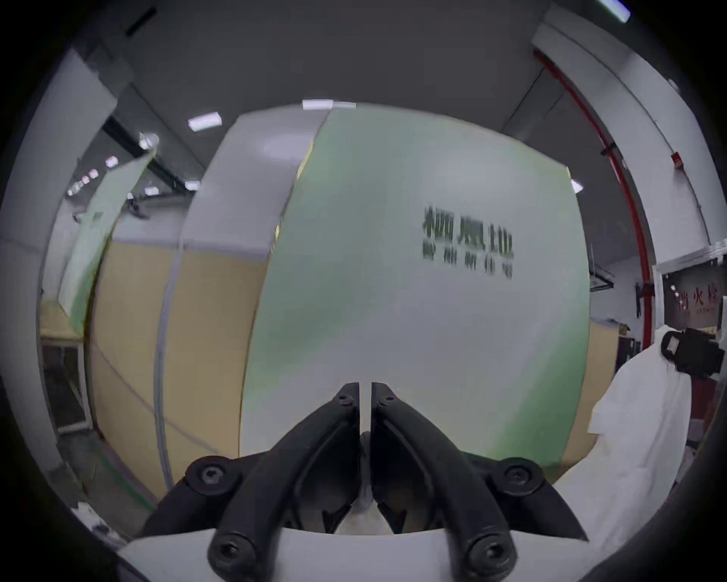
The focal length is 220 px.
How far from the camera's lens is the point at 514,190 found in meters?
0.603

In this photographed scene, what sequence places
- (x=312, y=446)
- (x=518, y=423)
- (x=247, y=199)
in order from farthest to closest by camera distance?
(x=247, y=199), (x=518, y=423), (x=312, y=446)

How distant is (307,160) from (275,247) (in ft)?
1.105

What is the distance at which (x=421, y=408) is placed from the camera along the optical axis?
486 millimetres

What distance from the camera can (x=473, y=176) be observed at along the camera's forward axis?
0.615 m

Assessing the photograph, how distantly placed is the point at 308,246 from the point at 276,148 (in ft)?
1.568

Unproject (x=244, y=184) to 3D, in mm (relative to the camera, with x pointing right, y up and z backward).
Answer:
(-435, 392, -648)

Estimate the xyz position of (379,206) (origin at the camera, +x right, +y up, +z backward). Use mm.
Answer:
(46, 250, -596)

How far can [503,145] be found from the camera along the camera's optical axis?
64.8 cm

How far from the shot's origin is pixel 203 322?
1.805 ft

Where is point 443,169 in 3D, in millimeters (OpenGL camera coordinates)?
(267, 414, -620)

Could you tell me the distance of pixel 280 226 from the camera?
0.595m

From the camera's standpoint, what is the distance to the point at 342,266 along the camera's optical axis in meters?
0.563

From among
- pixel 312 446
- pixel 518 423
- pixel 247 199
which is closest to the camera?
pixel 312 446

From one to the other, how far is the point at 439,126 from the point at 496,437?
1106mm

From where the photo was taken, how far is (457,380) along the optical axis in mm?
496

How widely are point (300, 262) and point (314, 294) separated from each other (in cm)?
9.9

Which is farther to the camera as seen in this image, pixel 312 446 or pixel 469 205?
pixel 469 205

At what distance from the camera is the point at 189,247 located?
2.003 feet

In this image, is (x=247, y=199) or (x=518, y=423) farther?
(x=247, y=199)

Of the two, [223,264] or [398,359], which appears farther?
[223,264]

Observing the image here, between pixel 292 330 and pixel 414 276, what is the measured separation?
1.140 ft

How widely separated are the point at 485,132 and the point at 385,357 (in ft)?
3.199
